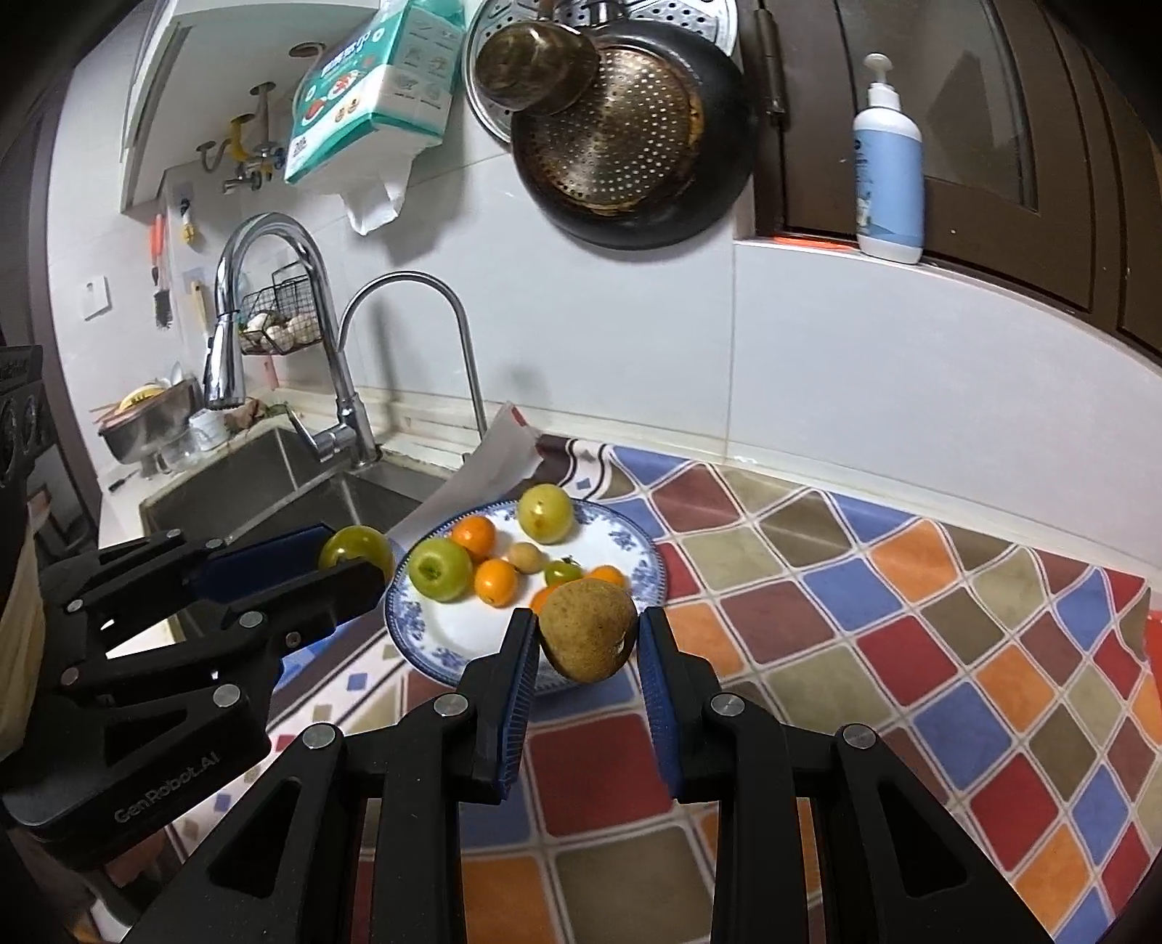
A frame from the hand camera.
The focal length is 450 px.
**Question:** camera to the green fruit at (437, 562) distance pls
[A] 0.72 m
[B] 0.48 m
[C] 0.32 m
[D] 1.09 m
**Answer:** [C]

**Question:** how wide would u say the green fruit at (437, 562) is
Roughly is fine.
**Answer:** 0.05 m

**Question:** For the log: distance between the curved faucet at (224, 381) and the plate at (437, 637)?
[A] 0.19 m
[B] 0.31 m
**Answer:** [B]

